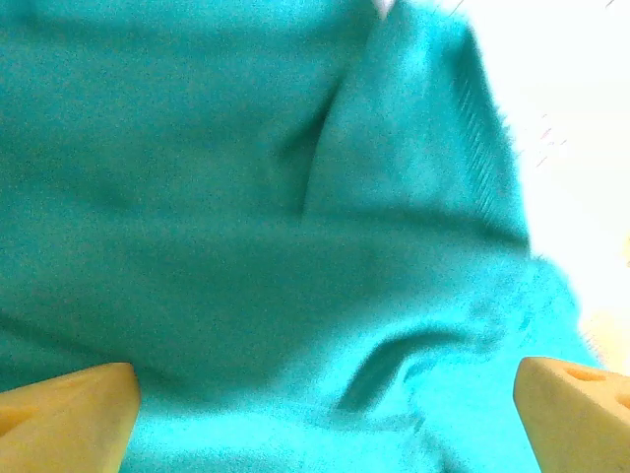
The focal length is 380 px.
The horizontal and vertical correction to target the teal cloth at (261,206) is 0.8 in left and 1.0 in up.
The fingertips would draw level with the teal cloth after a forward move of 1.9 in.
